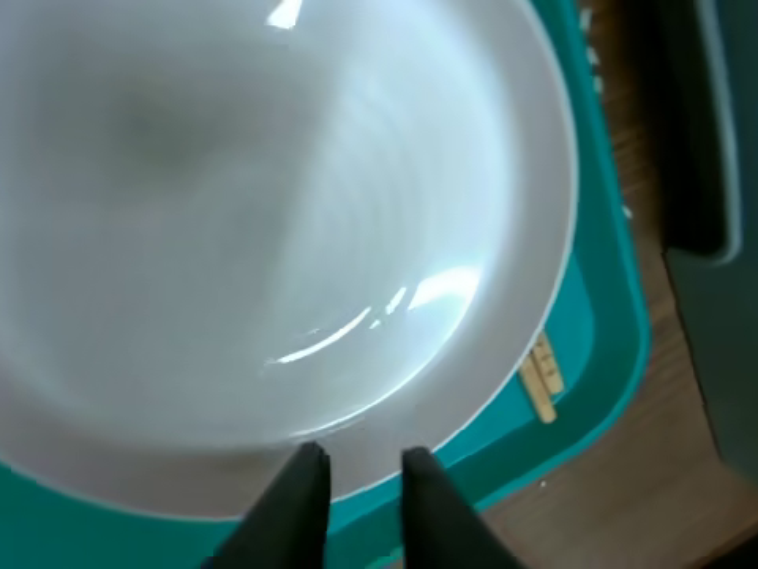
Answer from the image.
What's the range from the camera to the plate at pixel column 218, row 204? Report lengths in mm. Use a full sentence.
Looking through the camera, the plate is about 146 millimeters away.

Would you say the plate is left or right of the gripper? Use a full sentence.
The plate is positioned to the gripper's left.

For pointing straight at the plate, is the needed shift up or down in the camera frame? Use a full sentence.
To line up on the plate, the camera view shows the gripper should go up.

